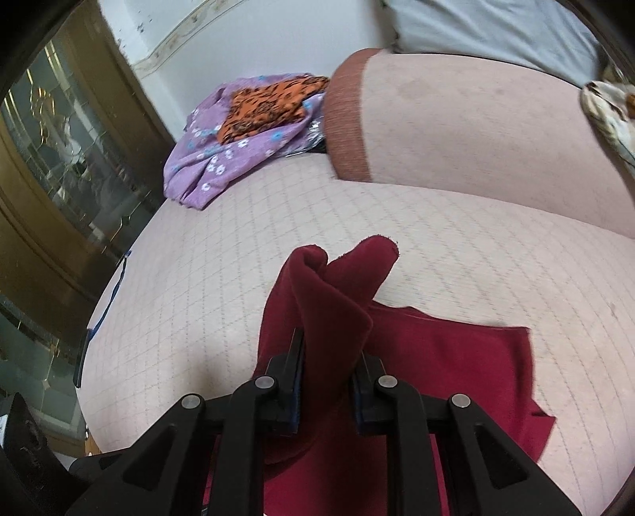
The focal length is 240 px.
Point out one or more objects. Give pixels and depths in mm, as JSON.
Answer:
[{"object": "purple flowered cloth", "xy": [222, 159], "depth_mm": 459}]

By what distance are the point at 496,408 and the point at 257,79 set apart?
2.974ft

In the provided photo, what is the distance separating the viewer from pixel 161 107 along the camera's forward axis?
28.12 inches

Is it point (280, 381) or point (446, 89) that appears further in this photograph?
point (446, 89)

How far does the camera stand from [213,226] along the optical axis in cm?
44.1

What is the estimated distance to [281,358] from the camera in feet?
0.298

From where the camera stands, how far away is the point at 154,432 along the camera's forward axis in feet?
0.156

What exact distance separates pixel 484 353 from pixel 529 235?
0.674ft

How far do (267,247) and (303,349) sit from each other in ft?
0.955

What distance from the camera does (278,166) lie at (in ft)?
1.559

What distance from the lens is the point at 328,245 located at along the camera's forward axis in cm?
33.6

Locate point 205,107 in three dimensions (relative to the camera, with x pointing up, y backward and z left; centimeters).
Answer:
(52.3, -58.0, 37.0)

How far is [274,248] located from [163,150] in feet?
3.050

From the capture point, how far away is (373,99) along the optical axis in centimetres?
31.9

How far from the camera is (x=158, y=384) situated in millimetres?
272

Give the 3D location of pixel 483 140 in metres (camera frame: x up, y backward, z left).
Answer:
(0.197, -0.268, -0.242)

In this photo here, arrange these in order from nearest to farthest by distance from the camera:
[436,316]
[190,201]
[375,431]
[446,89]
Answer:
[375,431] < [436,316] < [446,89] < [190,201]

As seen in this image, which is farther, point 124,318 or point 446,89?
point 124,318
